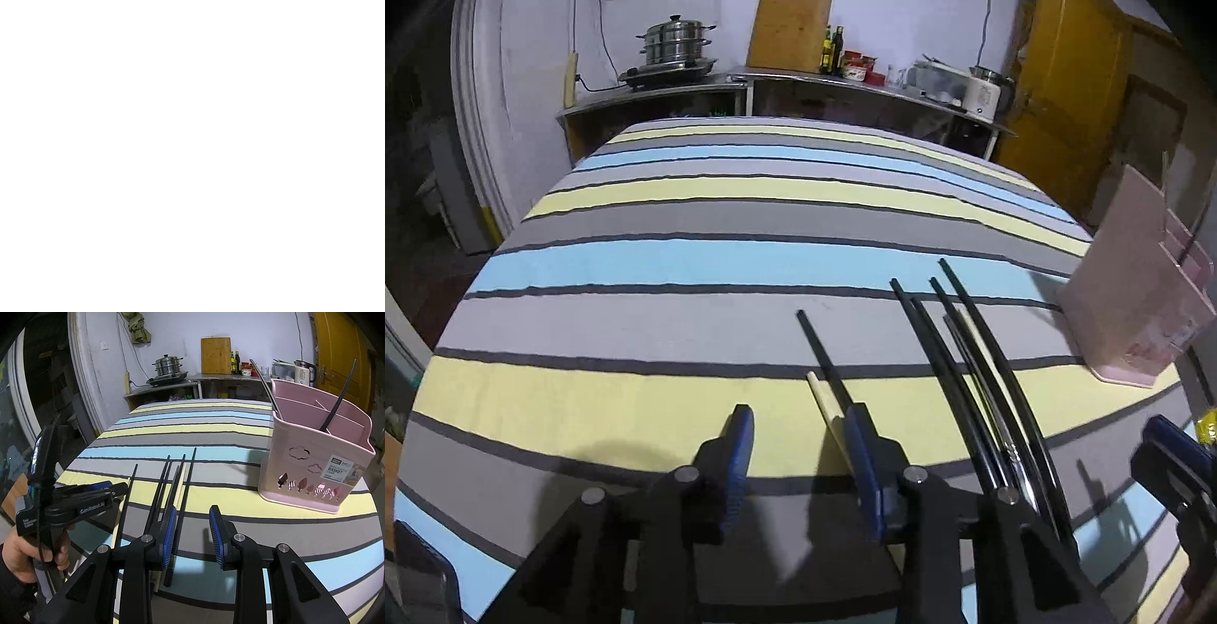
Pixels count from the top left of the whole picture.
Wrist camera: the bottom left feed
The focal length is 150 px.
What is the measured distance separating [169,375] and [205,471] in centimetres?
123.0

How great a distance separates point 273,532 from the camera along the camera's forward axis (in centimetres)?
14.2

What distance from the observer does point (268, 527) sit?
0.486ft

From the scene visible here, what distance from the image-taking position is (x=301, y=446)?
11.3cm

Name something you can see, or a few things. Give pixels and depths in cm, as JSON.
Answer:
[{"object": "pink basket", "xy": [310, 468], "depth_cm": 12.1}]

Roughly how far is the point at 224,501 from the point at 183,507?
2.09 inches

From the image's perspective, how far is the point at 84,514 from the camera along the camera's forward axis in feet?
0.369

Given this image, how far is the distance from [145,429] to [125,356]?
136.2cm

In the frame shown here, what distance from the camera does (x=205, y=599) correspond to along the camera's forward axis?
10.3cm

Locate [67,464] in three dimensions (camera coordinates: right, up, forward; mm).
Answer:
(-1979, 146, 1757)

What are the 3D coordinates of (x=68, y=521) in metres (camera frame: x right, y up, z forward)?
(-0.111, -0.044, 0.095)

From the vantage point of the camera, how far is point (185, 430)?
13.85 inches

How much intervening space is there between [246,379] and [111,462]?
1.128m

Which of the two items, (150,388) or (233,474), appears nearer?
(233,474)

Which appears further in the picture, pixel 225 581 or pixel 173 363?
pixel 173 363

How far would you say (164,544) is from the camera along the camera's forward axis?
7.4cm

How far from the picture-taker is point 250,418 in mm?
365

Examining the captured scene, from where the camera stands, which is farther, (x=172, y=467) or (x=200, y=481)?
(x=172, y=467)
